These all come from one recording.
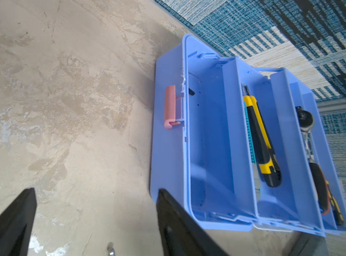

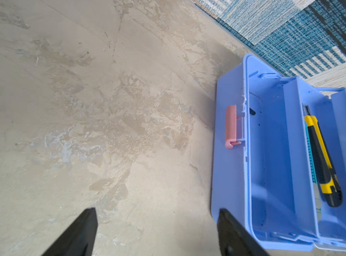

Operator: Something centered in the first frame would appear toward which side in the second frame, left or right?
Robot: right
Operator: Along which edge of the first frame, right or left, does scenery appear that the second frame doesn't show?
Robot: right
